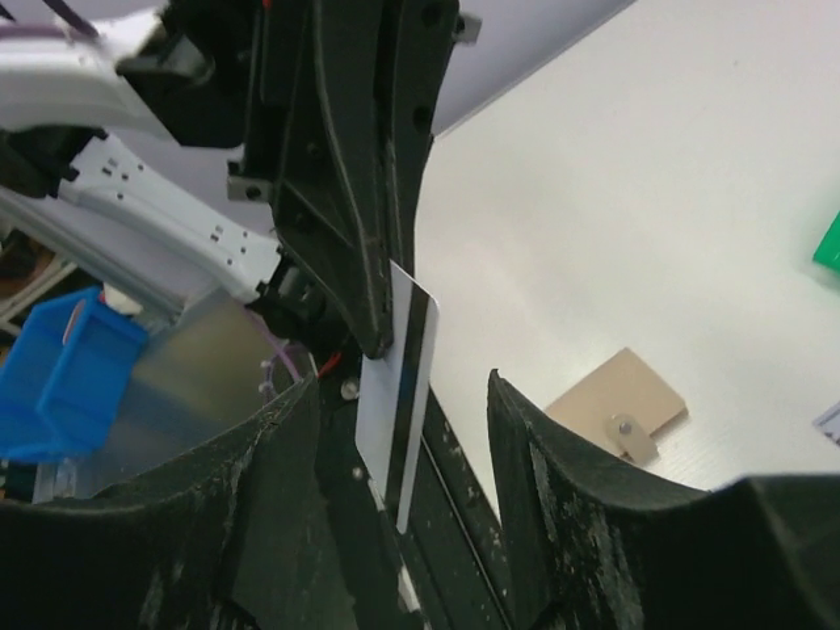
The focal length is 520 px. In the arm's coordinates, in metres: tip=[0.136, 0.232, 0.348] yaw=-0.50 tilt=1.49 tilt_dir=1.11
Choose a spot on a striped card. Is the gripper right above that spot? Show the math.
Striped card: pixel (398, 400)
Where the gripper would land: (415, 397)
Offset right in the picture ≈ -0.010 m
Offset up in the picture ≈ 0.005 m
Picture right, in the arm's axes = (cos(yaw), sin(yaw)) = (cos(-0.50), sin(-0.50)) = (0.878, -0.479)
Picture up, in the arm's axes = (-sin(yaw), cos(yaw)) = (0.479, 0.878)
Move = offset right * picture right + offset up * picture up = -0.010 * (0.878, -0.479) + 0.005 * (0.479, 0.878) = (-0.006, 0.009) m
Target = tip + move = (0.136, 0.232) + (-0.006, 0.009) = (0.130, 0.241) m
Length of the move = sqrt((-0.006)^2 + 0.009^2) = 0.011 m
Lined up (within 0.02 m)? 0.011 < 0.02, so yes
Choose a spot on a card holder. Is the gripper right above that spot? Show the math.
Card holder: pixel (617, 402)
Where the gripper would land: (415, 397)
Offset right in the picture ≈ 0.043 m
Offset up in the picture ≈ 0.122 m
Picture right, in the arm's axes = (cos(yaw), sin(yaw)) = (cos(-0.50), sin(-0.50)) = (0.878, -0.479)
Picture up, in the arm's axes = (-sin(yaw), cos(yaw)) = (0.479, 0.878)
Move = offset right * picture right + offset up * picture up = 0.043 * (0.878, -0.479) + 0.122 * (0.479, 0.878) = (0.096, 0.087) m
Target = tip + move = (0.136, 0.232) + (0.096, 0.087) = (0.232, 0.319) m
Length of the move = sqrt(0.096^2 + 0.087^2) = 0.130 m
Lined up (within 0.02 m)? 0.130 >= 0.02, so no
